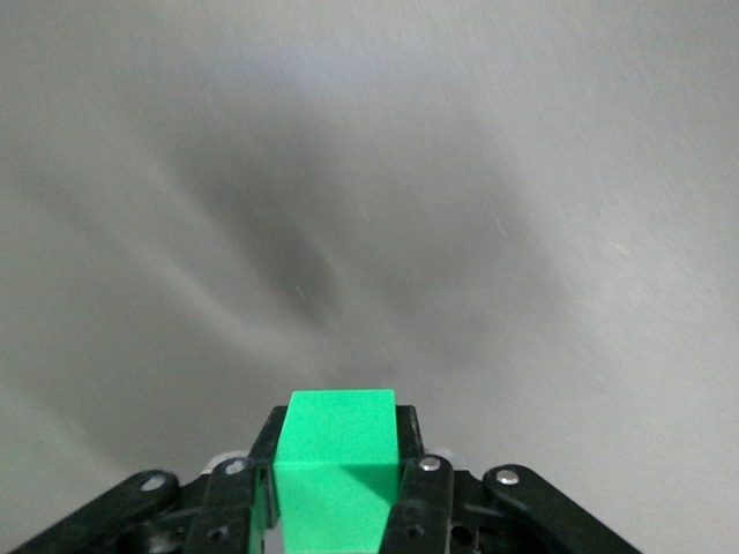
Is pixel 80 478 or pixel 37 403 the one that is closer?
pixel 37 403

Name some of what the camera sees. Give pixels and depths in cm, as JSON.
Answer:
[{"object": "green cube", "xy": [340, 456], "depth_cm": 12.2}]

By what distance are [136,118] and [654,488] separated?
309 millimetres

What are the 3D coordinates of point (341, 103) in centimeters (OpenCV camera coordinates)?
(-1.1, -6.4, 16.1)

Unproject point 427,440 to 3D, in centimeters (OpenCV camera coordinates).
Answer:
(2.9, 8.3, 23.5)

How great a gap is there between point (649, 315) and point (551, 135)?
94 mm

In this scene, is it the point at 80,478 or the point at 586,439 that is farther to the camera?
the point at 80,478

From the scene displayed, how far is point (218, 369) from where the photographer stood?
0.722 ft

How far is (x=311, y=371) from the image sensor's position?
0.713 ft

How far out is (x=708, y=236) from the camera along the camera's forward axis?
17.6 cm

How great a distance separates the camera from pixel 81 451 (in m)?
0.25

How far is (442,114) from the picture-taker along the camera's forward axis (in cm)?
16.1

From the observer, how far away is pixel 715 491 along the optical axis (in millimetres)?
241

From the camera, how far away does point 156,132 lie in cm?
16.9

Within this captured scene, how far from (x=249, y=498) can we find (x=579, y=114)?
15.9 centimetres

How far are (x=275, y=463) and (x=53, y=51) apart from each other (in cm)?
16.2

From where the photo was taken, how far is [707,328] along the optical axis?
195 mm
